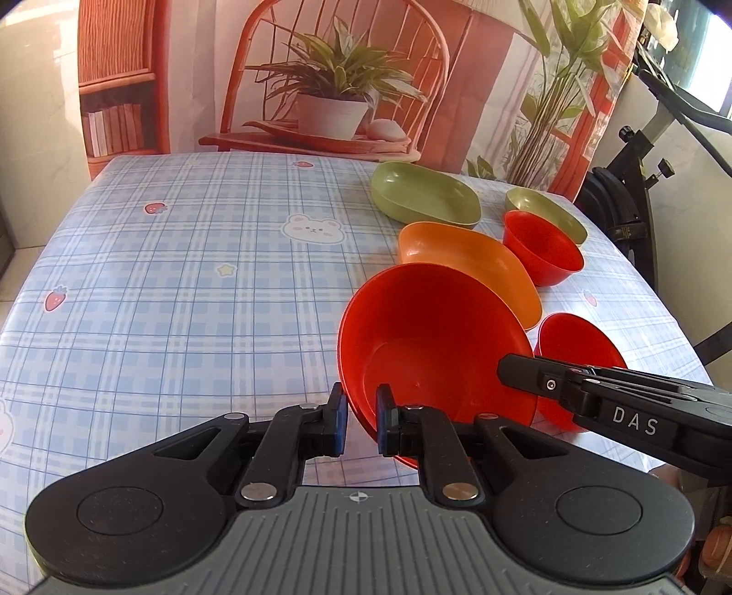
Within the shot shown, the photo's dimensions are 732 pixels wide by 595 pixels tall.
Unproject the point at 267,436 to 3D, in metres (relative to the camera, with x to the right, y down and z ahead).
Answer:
(-0.023, 0.033, 0.082)

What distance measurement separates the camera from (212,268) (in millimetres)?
289

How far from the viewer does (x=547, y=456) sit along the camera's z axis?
0.07 meters

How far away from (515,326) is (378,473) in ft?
0.41

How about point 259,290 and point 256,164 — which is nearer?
point 259,290

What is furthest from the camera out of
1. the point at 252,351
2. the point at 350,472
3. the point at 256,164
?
the point at 256,164

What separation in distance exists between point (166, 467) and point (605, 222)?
3.660 feet

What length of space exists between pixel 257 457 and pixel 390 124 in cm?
69.9

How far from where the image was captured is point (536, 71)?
54.8 cm

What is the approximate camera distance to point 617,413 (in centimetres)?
10.2

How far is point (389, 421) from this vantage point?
106 millimetres

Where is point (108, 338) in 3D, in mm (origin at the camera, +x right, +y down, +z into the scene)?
(-196, 22, 215)

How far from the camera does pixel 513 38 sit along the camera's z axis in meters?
0.48

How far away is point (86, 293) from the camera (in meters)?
0.23

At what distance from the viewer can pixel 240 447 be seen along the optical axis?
8.3 centimetres

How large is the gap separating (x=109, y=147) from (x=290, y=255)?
1.805 ft

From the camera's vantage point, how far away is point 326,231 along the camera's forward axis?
1.182 feet

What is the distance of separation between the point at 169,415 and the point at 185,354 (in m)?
0.05

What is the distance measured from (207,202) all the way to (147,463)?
361 mm

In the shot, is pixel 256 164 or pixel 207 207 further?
pixel 256 164

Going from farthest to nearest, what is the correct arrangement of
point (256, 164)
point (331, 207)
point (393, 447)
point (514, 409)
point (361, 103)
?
1. point (361, 103)
2. point (256, 164)
3. point (331, 207)
4. point (514, 409)
5. point (393, 447)

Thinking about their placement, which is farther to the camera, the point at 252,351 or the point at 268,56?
the point at 268,56

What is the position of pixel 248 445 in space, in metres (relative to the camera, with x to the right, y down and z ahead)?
(-0.031, 0.038, 0.086)
